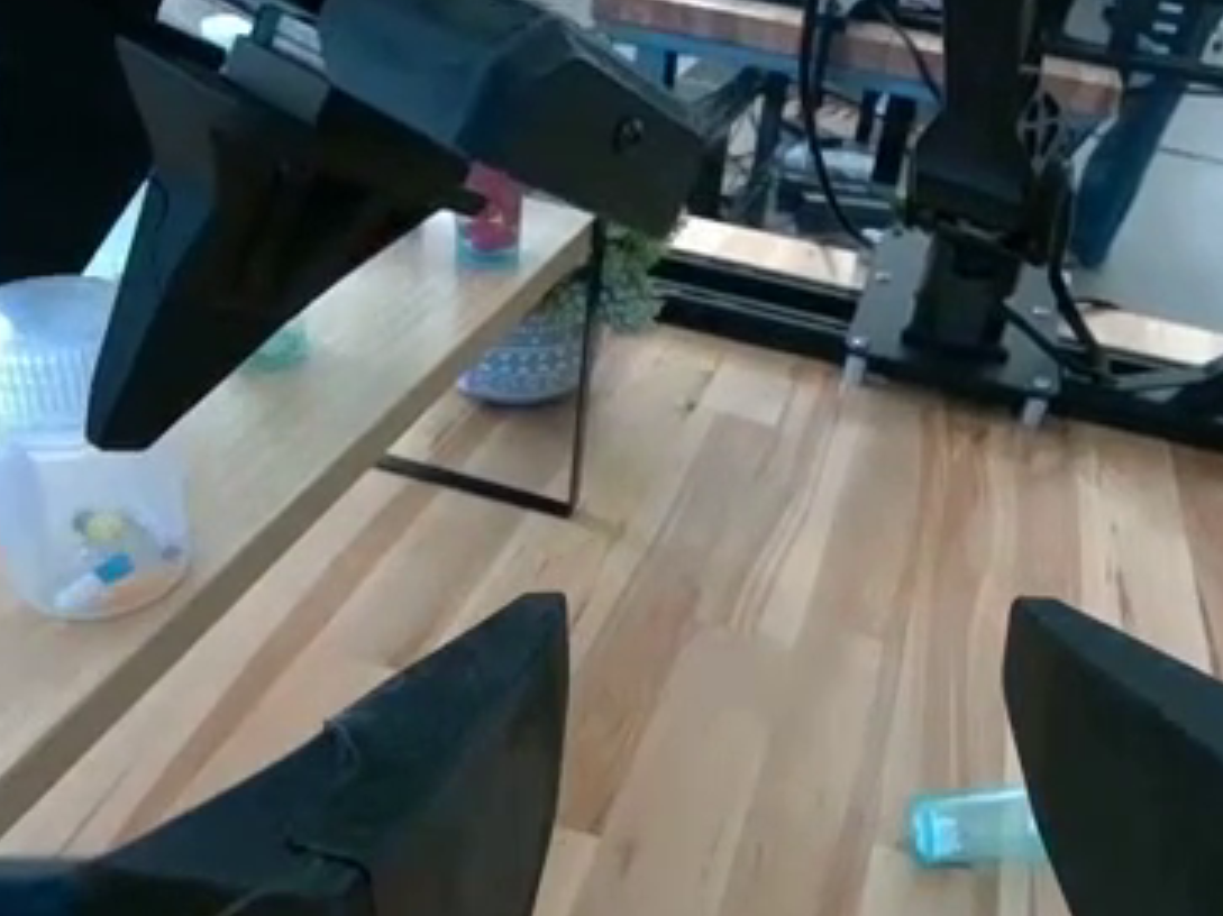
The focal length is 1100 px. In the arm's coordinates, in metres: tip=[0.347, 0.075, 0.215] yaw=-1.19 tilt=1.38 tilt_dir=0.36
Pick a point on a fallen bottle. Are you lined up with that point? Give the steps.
Fallen bottle: pixel (971, 826)
Where the gripper would land if it went straight down: below the image
Offset right in the image ≈ 0.104 m
Offset up in the image ≈ 0.168 m
Image right, in the arm's axes = (cos(yaw), sin(yaw)) = (cos(-1.19), sin(-1.19)) = (0.372, -0.928)
Image up, in the arm's axes = (-sin(yaw), cos(yaw)) = (0.928, 0.372)
Move = offset right · image right + offset up · image up = 0.104 · (0.372, -0.928) + 0.168 · (0.928, 0.372) = (0.195, -0.034) m
Goal = tip + move = (0.347, 0.075) + (0.195, -0.034) = (0.542, 0.041) m
Distance to move = √(0.195² + (-0.034)²) = 0.198 m
Lined up (within 0.02 m)? 0.198 ≥ 0.02, so no
